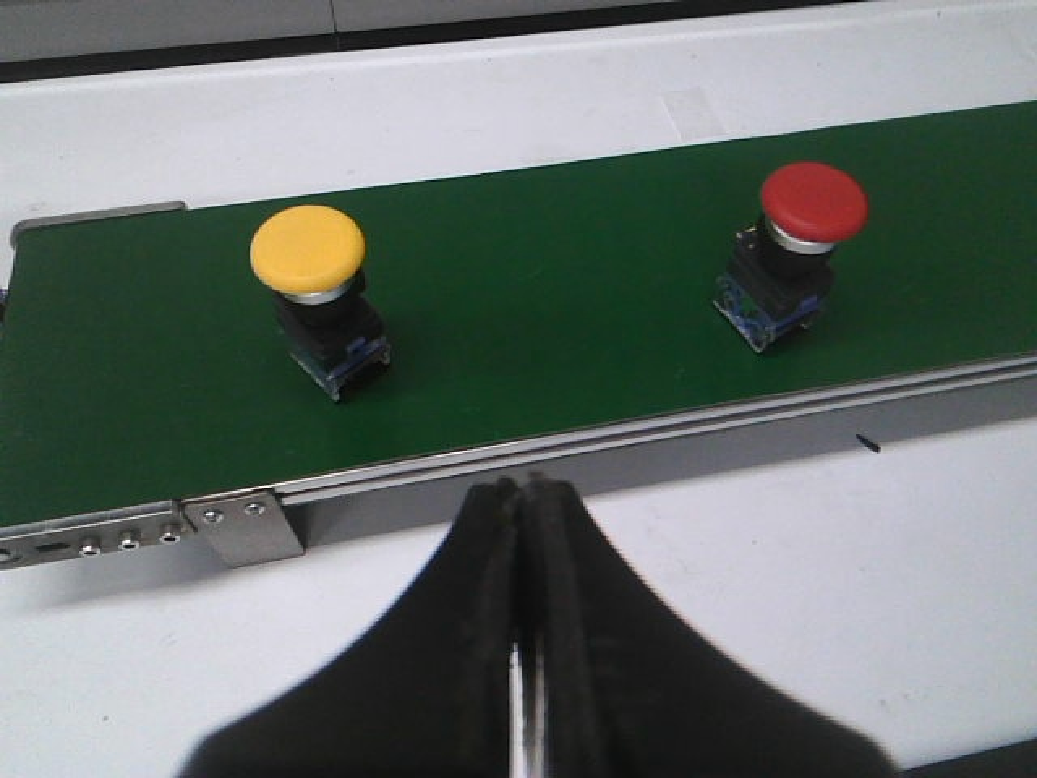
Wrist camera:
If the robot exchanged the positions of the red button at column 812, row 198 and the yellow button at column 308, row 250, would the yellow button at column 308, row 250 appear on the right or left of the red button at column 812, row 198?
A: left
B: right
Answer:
B
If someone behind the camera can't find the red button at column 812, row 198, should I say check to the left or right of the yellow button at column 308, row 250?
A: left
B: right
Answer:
B
